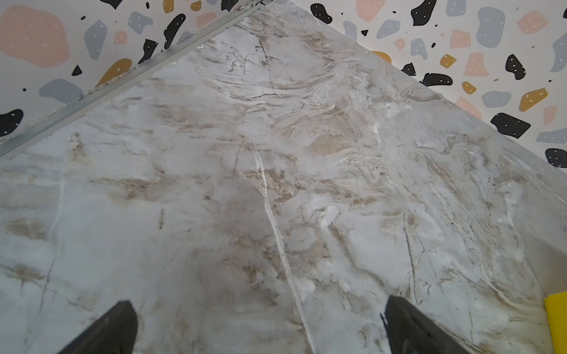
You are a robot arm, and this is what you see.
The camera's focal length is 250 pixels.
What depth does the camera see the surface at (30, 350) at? 14.1 cm
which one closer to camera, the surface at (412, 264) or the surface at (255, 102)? the surface at (412, 264)
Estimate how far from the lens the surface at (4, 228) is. 16.3 cm
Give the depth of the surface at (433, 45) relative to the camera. 46.5 cm
